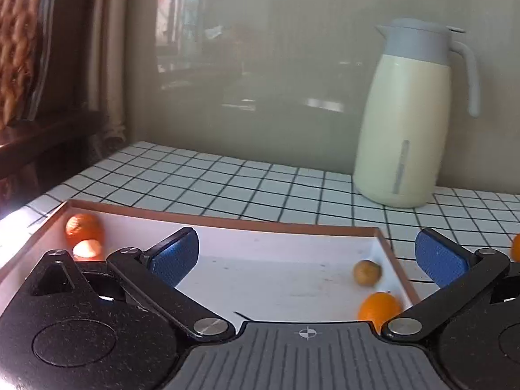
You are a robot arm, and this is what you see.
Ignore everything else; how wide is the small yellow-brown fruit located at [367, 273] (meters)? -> approx. 0.03 meters
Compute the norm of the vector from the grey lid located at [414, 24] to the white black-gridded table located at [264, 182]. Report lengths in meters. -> approx. 0.32 meters
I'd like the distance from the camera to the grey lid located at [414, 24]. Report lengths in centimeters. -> approx. 41 centimeters
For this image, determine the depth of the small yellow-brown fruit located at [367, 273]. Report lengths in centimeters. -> approx. 29 centimeters
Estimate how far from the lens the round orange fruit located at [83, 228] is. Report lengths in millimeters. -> approx. 260 millimeters
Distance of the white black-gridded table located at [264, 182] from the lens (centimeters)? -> approx. 51 centimeters
